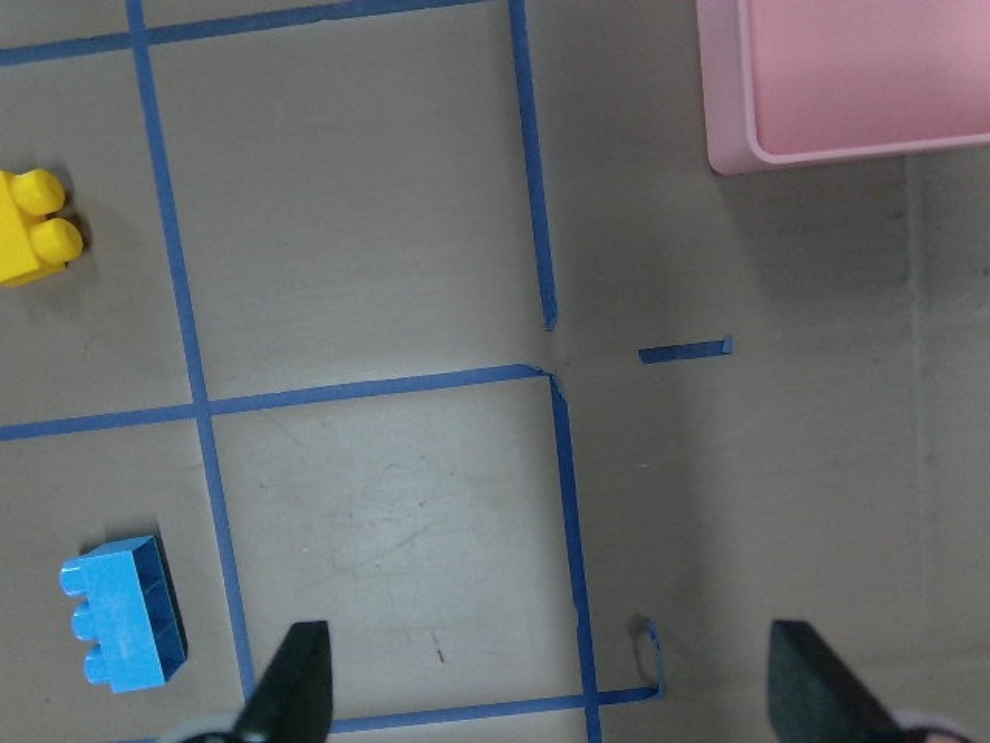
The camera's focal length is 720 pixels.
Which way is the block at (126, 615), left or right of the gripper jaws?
With respect to the fingers, the block at (126, 615) is located on the left.

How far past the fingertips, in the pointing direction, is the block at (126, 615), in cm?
Only counting the approach direction, the block at (126, 615) is forward of the fingertip plane by 29.3 centimeters.

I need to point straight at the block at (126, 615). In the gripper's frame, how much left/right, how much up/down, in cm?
The in-plane displacement from the gripper axis to the block at (126, 615) amounts to 25.9 centimeters left and 13.4 centimeters down.

